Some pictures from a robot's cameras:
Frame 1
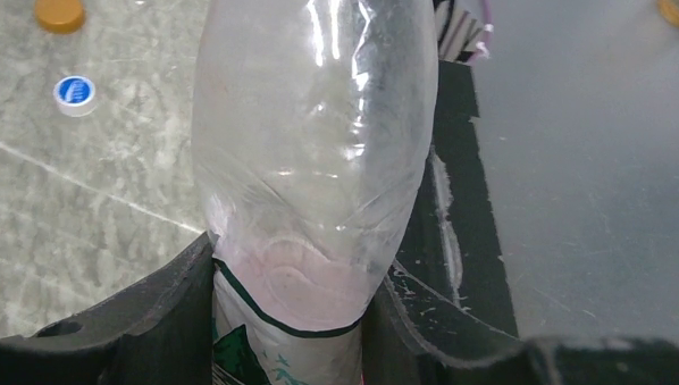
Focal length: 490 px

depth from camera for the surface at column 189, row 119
41.2 cm.
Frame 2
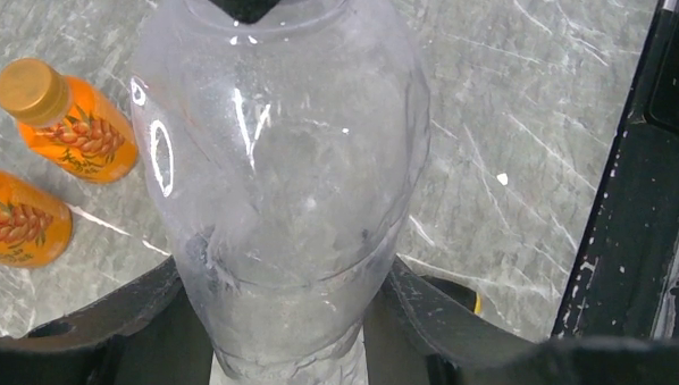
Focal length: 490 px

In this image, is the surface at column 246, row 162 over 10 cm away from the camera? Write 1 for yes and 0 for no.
0
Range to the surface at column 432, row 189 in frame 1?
45.1 cm.
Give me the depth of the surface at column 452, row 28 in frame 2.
45.0 cm.
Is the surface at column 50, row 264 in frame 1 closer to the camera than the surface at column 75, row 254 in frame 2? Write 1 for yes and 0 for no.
1
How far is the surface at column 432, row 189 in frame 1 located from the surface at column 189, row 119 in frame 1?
22.4 cm.
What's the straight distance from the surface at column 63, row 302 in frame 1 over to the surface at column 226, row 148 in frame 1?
29.3 cm.
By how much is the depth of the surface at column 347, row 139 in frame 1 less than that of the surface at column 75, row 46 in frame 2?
35.5 cm.
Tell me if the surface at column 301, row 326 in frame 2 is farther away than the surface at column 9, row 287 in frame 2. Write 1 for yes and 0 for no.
0
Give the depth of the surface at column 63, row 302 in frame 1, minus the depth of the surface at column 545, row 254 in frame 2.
-6.3 cm.
